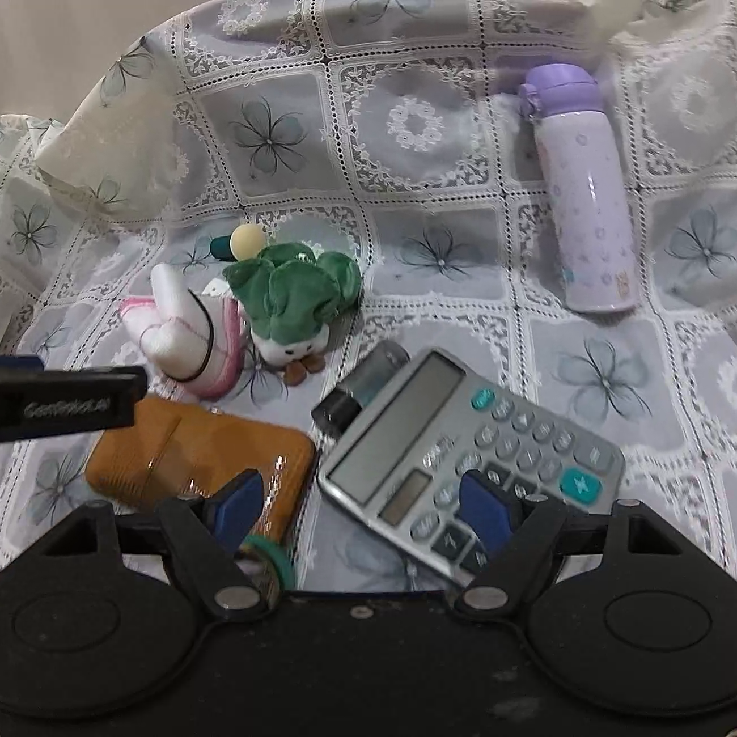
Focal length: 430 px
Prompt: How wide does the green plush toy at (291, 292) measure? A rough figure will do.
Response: 82mm

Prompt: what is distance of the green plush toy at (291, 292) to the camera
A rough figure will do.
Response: 260mm

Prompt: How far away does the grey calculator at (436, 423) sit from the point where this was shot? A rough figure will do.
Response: 238mm

